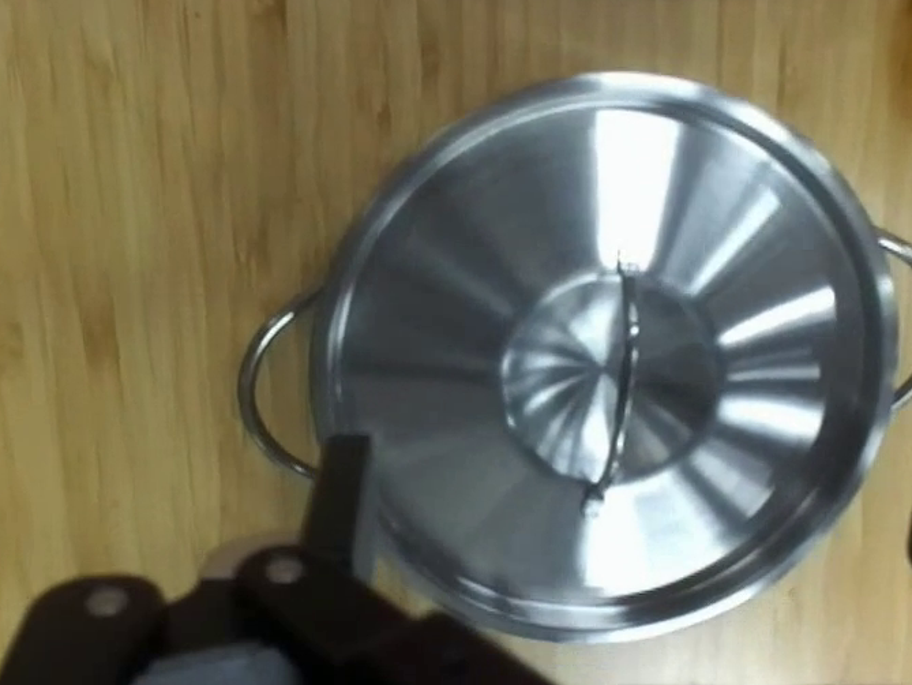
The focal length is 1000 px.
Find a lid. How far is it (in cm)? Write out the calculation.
Position in the image: (607, 336)
Edges: (474, 116), (749, 594)
Apparent span = √((749 − 474)² + (594 − 116)²) = 551 px
Physical span ≈ 11.6 cm
Depth = focal length × physical span ÷ apparent span = 1000 × 11.6 ÷ 551 = 21.1 cm
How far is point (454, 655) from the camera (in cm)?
9.3
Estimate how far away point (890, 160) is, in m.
0.26
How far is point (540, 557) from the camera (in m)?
0.21
